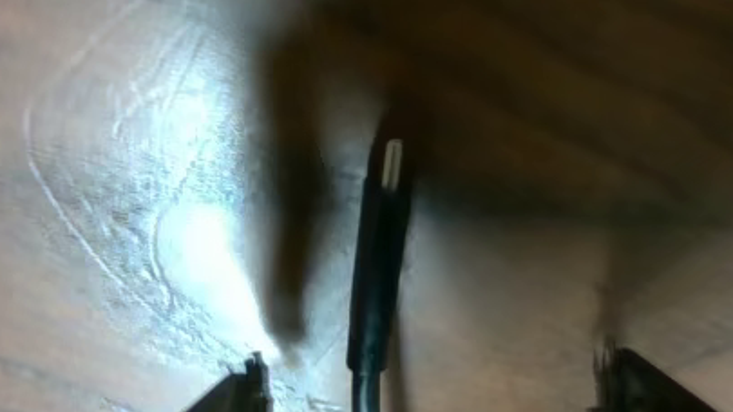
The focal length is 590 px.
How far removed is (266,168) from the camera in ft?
0.310

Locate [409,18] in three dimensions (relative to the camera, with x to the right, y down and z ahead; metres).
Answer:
(0.006, -0.026, 0.083)

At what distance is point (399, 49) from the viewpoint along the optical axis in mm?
85

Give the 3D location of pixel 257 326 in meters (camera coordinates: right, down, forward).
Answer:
(-0.020, 0.022, 0.109)

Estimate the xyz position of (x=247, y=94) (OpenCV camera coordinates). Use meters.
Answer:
(-0.018, -0.017, 0.089)

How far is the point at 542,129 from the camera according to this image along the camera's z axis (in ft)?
0.293

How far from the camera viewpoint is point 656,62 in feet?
0.274

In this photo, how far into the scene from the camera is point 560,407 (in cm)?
11.6

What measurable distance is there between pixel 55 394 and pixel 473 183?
0.091 meters

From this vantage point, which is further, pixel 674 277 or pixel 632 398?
pixel 674 277

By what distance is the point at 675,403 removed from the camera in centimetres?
7.3

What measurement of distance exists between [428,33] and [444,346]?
0.190 ft

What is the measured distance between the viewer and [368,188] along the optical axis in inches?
3.74

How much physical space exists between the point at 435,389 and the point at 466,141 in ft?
0.171

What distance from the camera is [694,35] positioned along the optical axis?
0.081 meters

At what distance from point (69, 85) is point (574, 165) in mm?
78

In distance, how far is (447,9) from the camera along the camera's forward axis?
8.2 centimetres

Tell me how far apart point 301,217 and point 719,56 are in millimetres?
69
